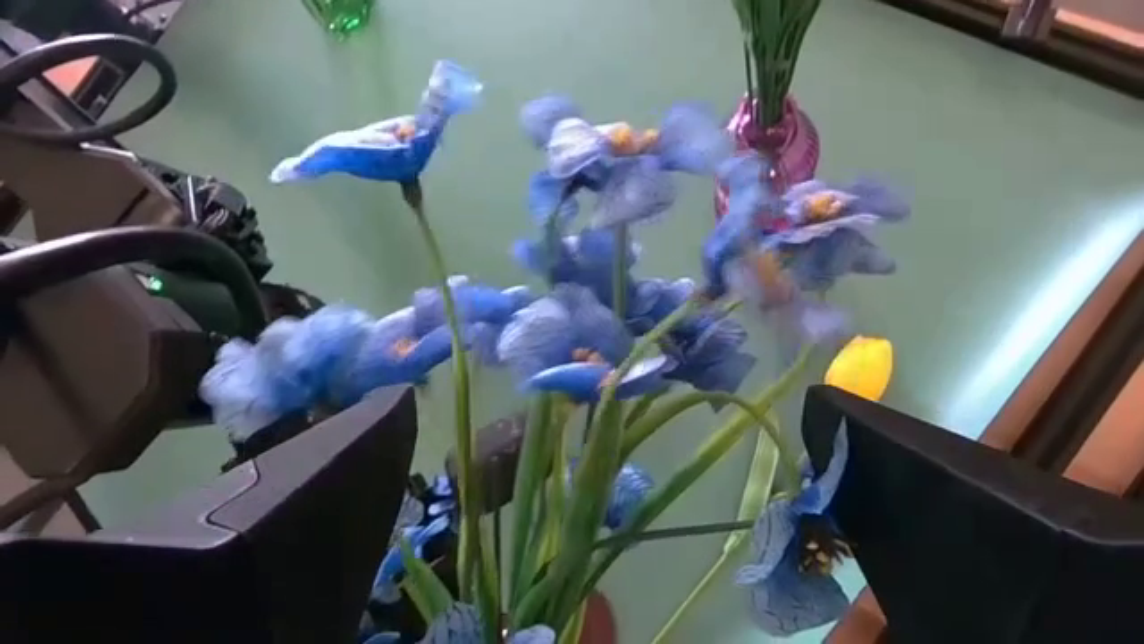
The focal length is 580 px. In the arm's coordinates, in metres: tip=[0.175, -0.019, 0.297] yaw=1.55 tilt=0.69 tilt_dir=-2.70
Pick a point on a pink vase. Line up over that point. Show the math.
Pink vase: at (783, 142)
Going straight down, the gripper lands at: (744, 447)
Error right in the picture ~ 0.041 m
Error up in the picture ~ 0.161 m
Picture right, in the arm's axes = (cos(yaw), sin(yaw)) = (cos(1.55), sin(1.55)) = (0.021, 1.000)
Picture up, in the arm's axes = (-sin(yaw), cos(yaw)) = (-1.000, 0.021)
Move = error right * picture right + error up * picture up = 0.041 * (0.021, 1.000) + 0.161 * (-1.000, 0.021) = (-0.160, 0.044) m
Target = tip + move = (0.175, -0.019) + (-0.160, 0.044) = (0.015, 0.025) m
Length of the move = sqrt((-0.160)**2 + 0.044**2) = 0.166 m
Lined up already (within 0.02 m)? 0.166 >= 0.02, so no
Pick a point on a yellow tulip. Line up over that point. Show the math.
Yellow tulip: at (860, 372)
Going straight down, the gripper lands at: (744, 447)
Error right in the picture ~ 0.074 m
Error up in the picture ~ 0.044 m
Picture right, in the arm's axes = (cos(yaw), sin(yaw)) = (cos(1.55), sin(1.55)) = (0.021, 1.000)
Picture up, in the arm's axes = (-sin(yaw), cos(yaw)) = (-1.000, 0.021)
Move = error right * picture right + error up * picture up = 0.074 * (0.021, 1.000) + 0.044 * (-1.000, 0.021) = (-0.042, 0.075) m
Target = tip + move = (0.175, -0.019) + (-0.042, 0.075) = (0.133, 0.056) m
Length of the move = sqrt((-0.042)**2 + 0.075**2) = 0.086 m
Lined up already (within 0.02 m)? 0.086 >= 0.02, so no
